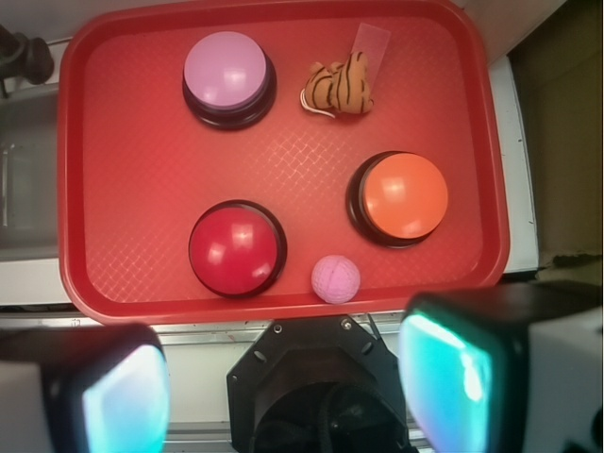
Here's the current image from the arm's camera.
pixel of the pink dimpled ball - column 337, row 278
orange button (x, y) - column 403, row 196
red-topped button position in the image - column 234, row 248
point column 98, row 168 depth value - 0.29 meters
